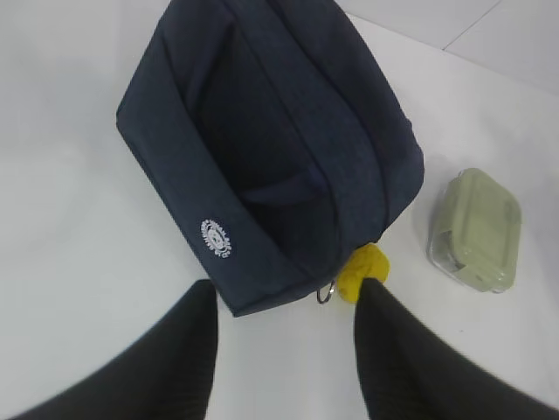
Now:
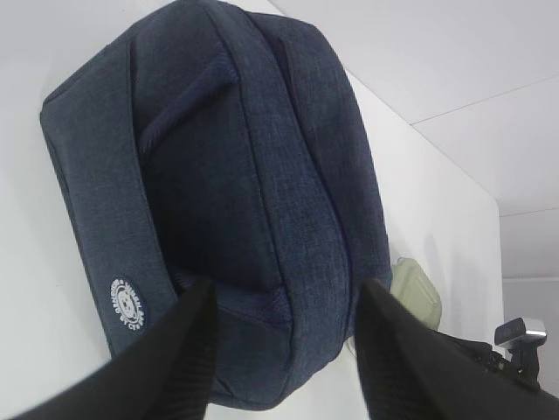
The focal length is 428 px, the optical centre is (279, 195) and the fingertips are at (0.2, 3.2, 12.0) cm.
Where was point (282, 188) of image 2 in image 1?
[295, 93]
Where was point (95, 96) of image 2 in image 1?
[148, 89]
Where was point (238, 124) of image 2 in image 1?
[247, 54]
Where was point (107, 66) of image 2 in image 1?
[150, 61]
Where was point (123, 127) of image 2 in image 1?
[172, 96]
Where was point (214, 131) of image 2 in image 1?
[233, 69]
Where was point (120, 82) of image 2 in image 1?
[162, 68]
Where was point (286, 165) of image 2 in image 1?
[294, 76]
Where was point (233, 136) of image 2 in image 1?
[246, 64]
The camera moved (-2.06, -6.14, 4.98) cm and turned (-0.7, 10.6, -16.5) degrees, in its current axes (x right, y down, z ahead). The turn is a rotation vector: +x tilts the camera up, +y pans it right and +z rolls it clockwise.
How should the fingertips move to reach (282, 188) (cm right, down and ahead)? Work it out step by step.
In image 1: (295, 93)
Lens distortion: small
With the camera's turn undone = (295, 93) rotated by (0.7, -10.6, 16.5) degrees = (246, 85)
Disparity in y = 85 − 188 = -103 px
Pixels from centre = 85 − 195 = -110 px
Depth = (focal length × move down − pixels from centre × move ahead) / disparity = (428 × (-6.14) − (-110) × 4.98) / (-103) = (-2627.92 − (-547.8)) / (-103) = -2080.12 / (-103) = 20.2 cm
Right of the camera = (x − centre x) × depth / focal length = (282 − 279) × 20.2 / 428 = 0.1 cm
Down from the camera = (y − centre y) × depth / focal length = (188 − 195) × 20.2 / 428 = -0.3 cm
From the fingertips = (right, down, depth) − fingertips = (0.1, -0.3, 20.2) − (0.2, 3.2, 12.0) = (-0.1, -3.5, 8.2) cm
Between the fingers? no
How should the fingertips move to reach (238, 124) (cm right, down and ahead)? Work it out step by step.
In image 1: (247, 54)
Lens distortion: small
With the camera's turn undone = (247, 54) rotated by (0.7, -10.6, 16.5) degrees = (210, 30)
Disparity in y = 30 − 124 = -94 px
Pixels from centre = 30 − 195 = -165 px
Depth = (focal length × move down − pixels from centre × move ahead) / disparity = (428 × (-6.14) − (-165) × 4.98) / (-94) = (-2627.92 − (-821.7)) / (-94) = -1806.22 / (-94) = 19.2 cm
Right of the camera = (x − centre x) × depth / focal length = (238 − 279) × 19.2 / 428 = -1.8 cm
Down from the camera = (y − centre y) × depth / focal length = (124 − 195) × 19.2 / 428 = -3.2 cm
From the fingertips = (right, down, depth) − fingertips = (-1.8, -3.2, 19.2) − (0.2, 3.2, 12.0) = (-2.0, -6.4, 7.2) cm
Between the fingers? no
